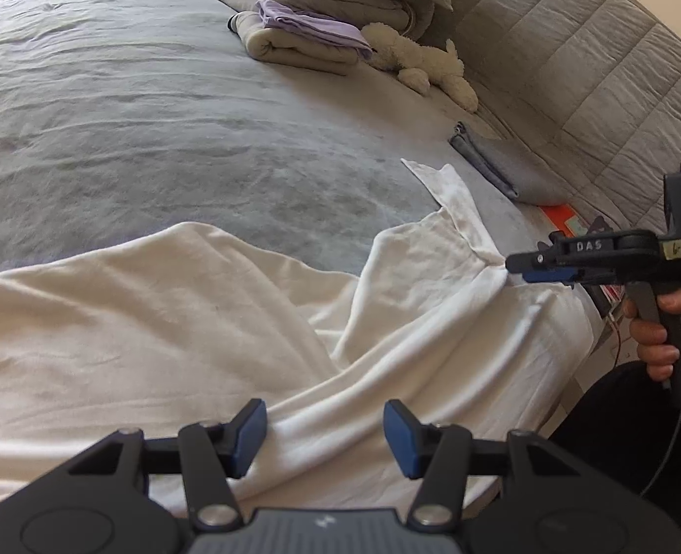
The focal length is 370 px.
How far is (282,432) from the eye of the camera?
0.505ft

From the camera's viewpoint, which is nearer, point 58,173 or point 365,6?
point 58,173

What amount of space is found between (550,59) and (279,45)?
699 mm

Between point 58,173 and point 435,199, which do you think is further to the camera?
point 435,199

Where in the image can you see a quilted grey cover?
[599,72]

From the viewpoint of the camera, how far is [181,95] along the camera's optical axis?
0.32 m

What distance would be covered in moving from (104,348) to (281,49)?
527 mm

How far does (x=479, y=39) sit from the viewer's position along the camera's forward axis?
824mm

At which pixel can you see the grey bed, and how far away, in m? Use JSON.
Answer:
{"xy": [131, 120], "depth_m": 0.260}

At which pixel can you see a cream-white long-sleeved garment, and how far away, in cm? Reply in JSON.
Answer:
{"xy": [181, 318], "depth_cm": 16.5}

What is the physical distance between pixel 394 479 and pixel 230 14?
89.1 cm

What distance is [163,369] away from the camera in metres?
0.15

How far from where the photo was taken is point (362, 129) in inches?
17.62

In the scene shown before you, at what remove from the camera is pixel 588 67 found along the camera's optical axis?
25.60 inches

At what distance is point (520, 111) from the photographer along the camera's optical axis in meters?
0.79

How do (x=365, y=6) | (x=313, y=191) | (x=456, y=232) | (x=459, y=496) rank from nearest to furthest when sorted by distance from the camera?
(x=459, y=496)
(x=313, y=191)
(x=456, y=232)
(x=365, y=6)

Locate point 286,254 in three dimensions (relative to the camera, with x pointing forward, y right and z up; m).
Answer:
(0.236, -0.035, 0.015)

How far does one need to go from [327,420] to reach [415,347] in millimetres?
75

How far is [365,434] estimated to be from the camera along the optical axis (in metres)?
0.17

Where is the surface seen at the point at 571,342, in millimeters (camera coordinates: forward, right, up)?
(346, 257, -64)
